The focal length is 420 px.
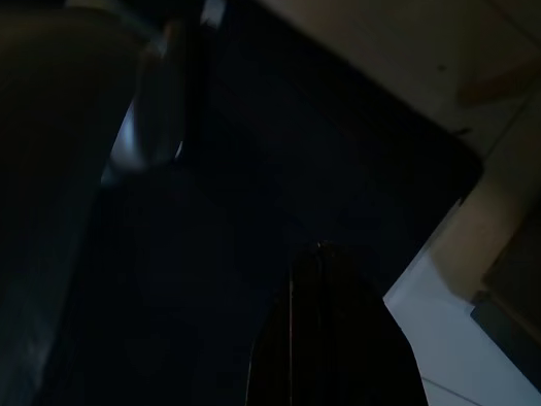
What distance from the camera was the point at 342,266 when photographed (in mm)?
88

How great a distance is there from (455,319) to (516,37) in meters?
0.423

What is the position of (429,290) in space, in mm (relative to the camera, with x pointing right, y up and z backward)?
(245, -134, -642)

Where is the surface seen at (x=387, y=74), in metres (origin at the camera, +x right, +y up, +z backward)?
(0.164, 0.179, -0.572)

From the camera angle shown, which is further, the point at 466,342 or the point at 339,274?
the point at 466,342

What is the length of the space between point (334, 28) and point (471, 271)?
417 millimetres

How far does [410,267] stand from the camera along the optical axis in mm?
639

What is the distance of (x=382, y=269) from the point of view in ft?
2.104

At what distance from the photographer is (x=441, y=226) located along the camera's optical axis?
2.049 ft

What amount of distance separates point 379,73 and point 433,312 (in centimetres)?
37.4

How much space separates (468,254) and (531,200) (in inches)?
4.76

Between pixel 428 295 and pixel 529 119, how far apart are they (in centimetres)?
29.8

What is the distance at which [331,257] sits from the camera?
91mm

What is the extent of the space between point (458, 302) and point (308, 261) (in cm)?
63.7

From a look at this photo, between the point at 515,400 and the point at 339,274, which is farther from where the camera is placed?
the point at 515,400

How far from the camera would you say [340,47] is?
1.851 ft

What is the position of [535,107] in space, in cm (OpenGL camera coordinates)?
(37.7, 13.6, -57.7)

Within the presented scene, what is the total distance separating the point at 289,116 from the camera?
58.6 cm

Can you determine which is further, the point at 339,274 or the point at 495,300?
the point at 495,300

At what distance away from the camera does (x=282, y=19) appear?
21.87 inches

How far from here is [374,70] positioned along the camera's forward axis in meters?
0.571
